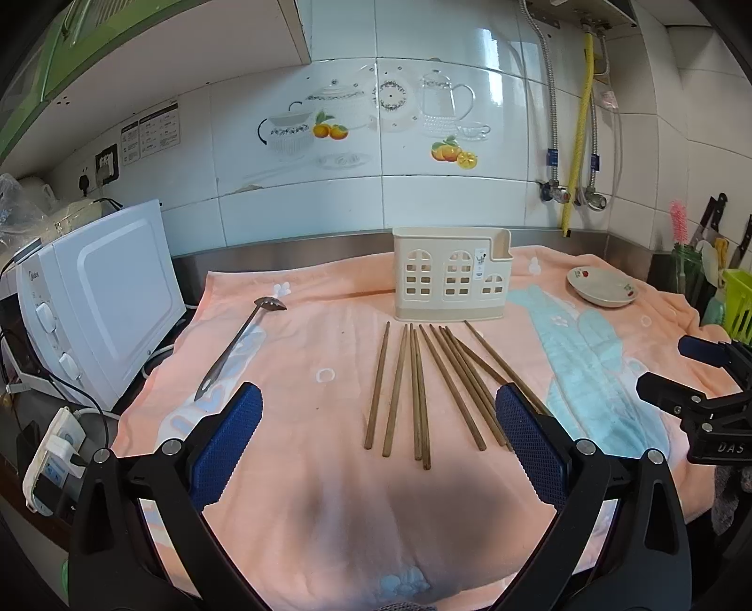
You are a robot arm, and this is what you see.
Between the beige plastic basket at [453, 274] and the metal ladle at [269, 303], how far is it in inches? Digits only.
12.3
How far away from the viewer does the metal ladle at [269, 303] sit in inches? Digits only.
19.0
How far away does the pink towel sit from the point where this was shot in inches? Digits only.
7.5
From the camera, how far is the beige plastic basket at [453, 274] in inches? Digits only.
16.8
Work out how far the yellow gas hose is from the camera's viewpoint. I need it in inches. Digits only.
19.8
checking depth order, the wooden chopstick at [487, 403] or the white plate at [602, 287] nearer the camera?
wooden chopstick
